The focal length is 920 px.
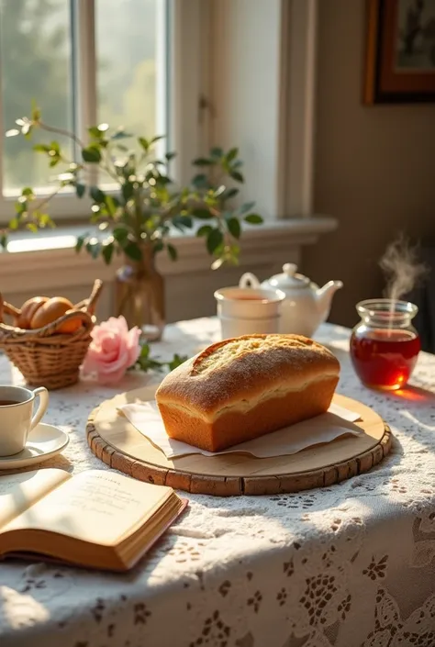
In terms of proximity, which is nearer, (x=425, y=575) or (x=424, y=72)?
(x=425, y=575)

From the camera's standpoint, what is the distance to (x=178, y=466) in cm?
115

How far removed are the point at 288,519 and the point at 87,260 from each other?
132 centimetres

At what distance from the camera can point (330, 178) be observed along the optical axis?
2760 millimetres

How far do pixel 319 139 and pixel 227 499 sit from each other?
1.78 m

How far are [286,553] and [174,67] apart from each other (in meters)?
1.87

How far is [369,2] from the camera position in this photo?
2.65 meters

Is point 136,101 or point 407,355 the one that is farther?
point 136,101

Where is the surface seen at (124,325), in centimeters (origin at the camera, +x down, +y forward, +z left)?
(0, 156, 16)

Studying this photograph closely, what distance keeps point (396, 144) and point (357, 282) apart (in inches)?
17.5

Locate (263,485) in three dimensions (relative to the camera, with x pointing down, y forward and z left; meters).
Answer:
(0.20, 1.11, -0.06)

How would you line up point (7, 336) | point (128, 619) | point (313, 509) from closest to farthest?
point (128, 619)
point (313, 509)
point (7, 336)

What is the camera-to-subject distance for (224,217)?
191cm

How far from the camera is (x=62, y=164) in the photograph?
249 cm

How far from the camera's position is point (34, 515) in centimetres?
97

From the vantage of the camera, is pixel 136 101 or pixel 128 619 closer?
pixel 128 619

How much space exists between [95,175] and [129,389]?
1.09 meters

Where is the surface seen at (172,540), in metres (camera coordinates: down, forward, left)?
(0.23, 0.99, 0.05)

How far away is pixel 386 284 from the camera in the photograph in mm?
2924

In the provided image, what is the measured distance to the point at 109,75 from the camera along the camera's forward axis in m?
2.48

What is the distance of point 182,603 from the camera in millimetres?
905

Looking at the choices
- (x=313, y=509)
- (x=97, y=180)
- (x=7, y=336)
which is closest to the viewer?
(x=313, y=509)

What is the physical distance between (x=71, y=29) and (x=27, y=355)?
48.2 inches
